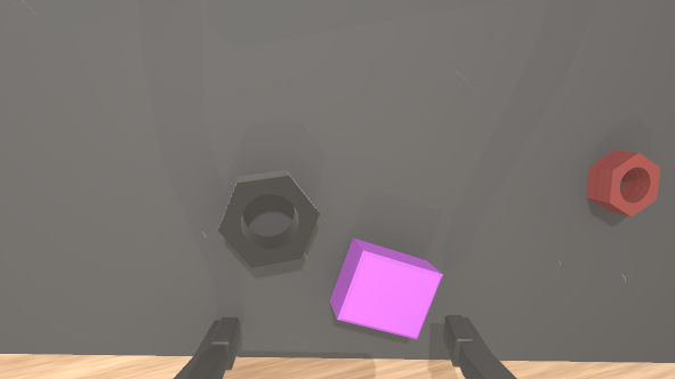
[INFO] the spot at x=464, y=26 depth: 0.168 m.
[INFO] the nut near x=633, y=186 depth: 0.191 m.
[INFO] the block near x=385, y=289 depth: 0.160 m.
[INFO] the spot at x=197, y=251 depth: 0.163 m.
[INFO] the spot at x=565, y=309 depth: 0.203 m.
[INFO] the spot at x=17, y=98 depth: 0.143 m.
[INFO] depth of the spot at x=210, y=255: 0.164 m.
